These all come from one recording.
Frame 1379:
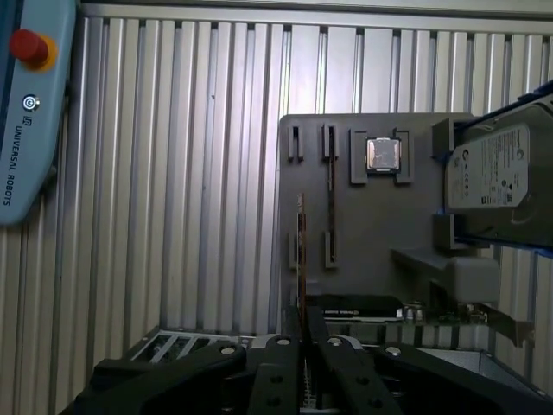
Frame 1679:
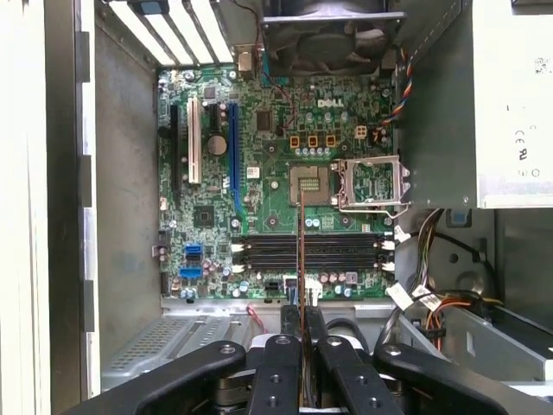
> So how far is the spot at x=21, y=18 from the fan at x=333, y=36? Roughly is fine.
37 cm.
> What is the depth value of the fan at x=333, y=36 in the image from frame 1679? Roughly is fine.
24 cm.
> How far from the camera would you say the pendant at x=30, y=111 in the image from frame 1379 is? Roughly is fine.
33 cm.
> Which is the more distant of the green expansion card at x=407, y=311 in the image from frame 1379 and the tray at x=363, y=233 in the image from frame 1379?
The tray.
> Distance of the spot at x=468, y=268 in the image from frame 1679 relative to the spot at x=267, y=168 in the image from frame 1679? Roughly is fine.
23 cm.
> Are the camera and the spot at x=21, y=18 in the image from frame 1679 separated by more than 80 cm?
No.
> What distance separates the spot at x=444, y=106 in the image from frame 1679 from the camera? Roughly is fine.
25 cm.
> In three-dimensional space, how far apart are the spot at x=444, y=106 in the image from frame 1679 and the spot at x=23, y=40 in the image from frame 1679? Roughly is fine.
44 cm.
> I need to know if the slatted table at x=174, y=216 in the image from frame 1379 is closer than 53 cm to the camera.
Yes.
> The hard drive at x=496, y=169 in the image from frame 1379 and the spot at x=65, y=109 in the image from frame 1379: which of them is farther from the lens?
The spot at x=65, y=109 in the image from frame 1379.
